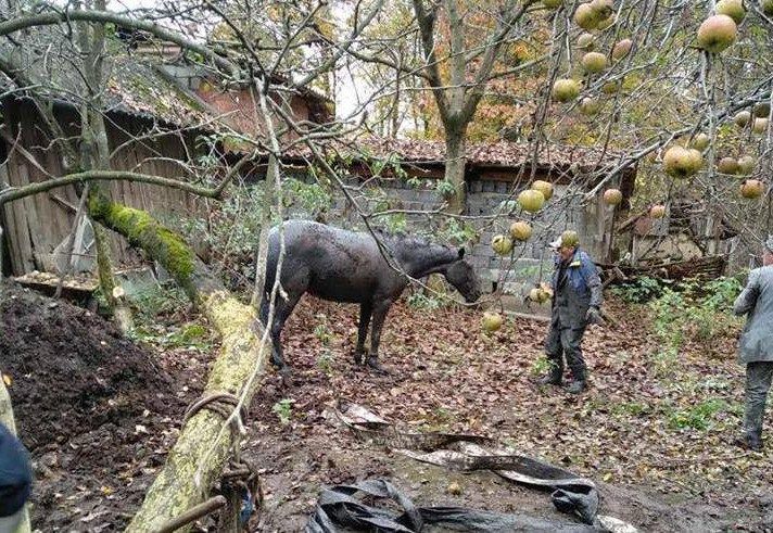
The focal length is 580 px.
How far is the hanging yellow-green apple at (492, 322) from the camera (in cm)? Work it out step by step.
Endpoints: (481, 321), (504, 321)
Physical span ≈ 10.8 cm
Span in pixels = 504 − 481 = 23 px
Distance = focal length × physical span / span in pixels = 580 × 10.8 / 23 = 272.3 cm
